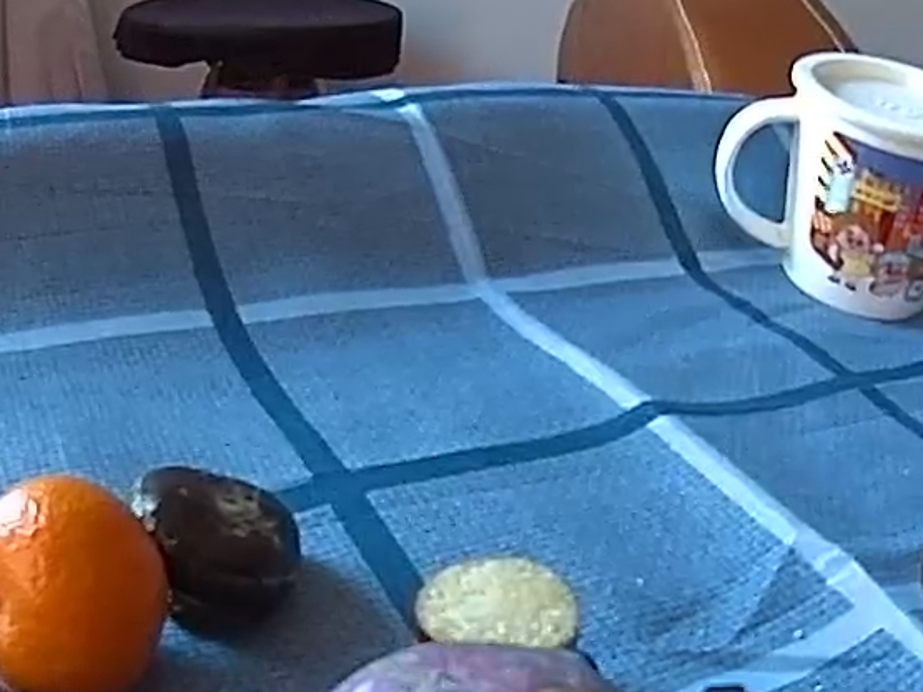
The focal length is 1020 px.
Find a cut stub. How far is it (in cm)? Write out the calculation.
Location: (493, 601)
Edge pixels: (418, 595), (579, 606)
Size in the image = √((579 − 418)² + (606 − 595)²) = 161 px
Actual size ≈ 3.2 cm
Distance from the camera = focal length × actual size ÷ size in the image = 1020 × 3.2 ÷ 161 = 20.3 cm
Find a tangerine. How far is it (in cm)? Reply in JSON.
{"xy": [60, 588], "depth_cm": 17.9}
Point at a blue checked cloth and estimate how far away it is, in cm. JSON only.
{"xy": [343, 348], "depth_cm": 34.3}
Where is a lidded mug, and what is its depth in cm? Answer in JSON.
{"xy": [870, 203], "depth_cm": 39.1}
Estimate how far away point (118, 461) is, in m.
0.27
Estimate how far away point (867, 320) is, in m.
0.43
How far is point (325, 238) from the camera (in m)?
0.38
